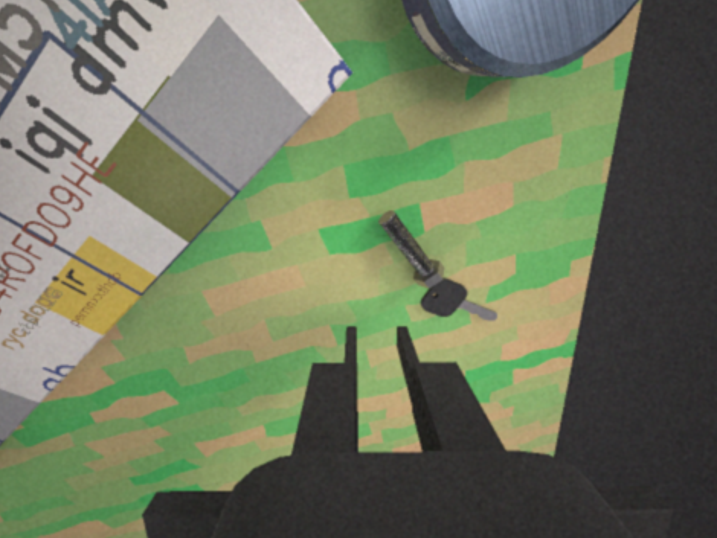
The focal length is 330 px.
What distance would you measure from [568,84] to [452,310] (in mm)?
132

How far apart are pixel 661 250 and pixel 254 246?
4.522 feet

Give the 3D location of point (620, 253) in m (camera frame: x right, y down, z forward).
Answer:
(0.832, -0.050, 1.056)

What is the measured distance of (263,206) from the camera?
0.523 ft

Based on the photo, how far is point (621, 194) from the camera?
94.0 cm

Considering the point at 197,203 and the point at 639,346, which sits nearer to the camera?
the point at 197,203

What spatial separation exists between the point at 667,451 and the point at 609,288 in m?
1.514

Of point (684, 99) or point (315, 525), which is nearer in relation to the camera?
point (315, 525)

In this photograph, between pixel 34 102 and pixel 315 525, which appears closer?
pixel 315 525

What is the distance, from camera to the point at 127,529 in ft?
0.957

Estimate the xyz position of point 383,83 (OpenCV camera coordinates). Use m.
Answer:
(0.010, -0.080, 0.140)

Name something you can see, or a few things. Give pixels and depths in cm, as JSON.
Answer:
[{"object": "bolt", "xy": [412, 252], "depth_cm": 17.3}, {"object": "key", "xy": [452, 301], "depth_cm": 20.6}]

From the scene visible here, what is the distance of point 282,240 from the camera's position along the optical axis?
0.170m

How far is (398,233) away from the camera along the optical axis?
0.165m

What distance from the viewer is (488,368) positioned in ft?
0.824

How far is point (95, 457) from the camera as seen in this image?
0.774 feet

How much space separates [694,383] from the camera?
5.062 feet

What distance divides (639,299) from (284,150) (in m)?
1.474
